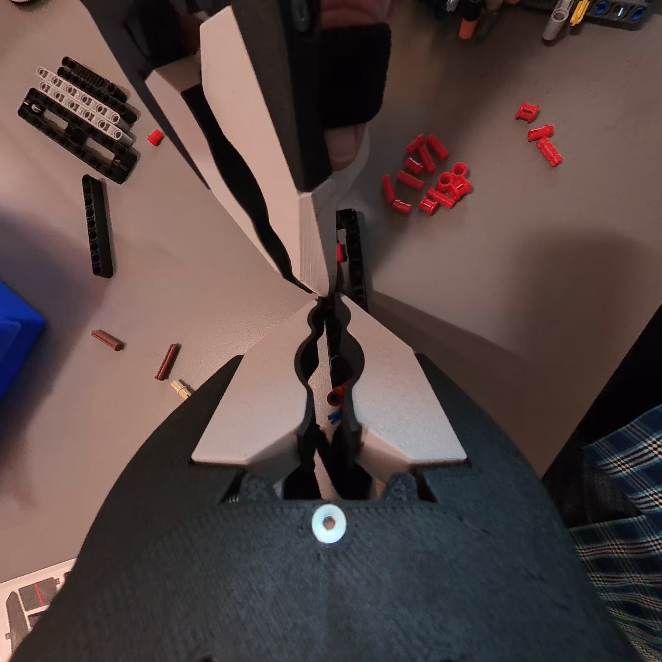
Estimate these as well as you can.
1. In terms of distance to the camera, which is greater: the spot at pixel (381, 412) or the spot at pixel (560, 443)?
The spot at pixel (560, 443) is further away.
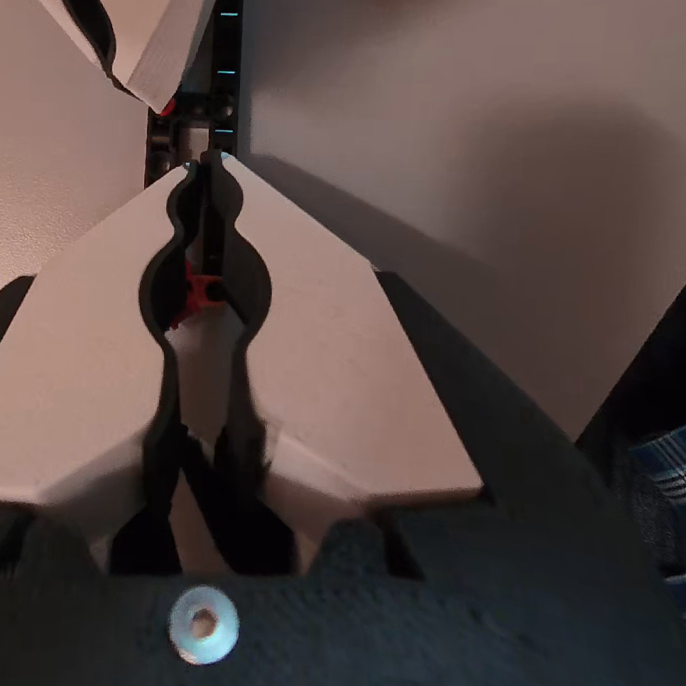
2. In terms of distance to the camera, which is greater: the spot at pixel (639, 35) or the spot at pixel (285, 435)?
The spot at pixel (639, 35) is further away.
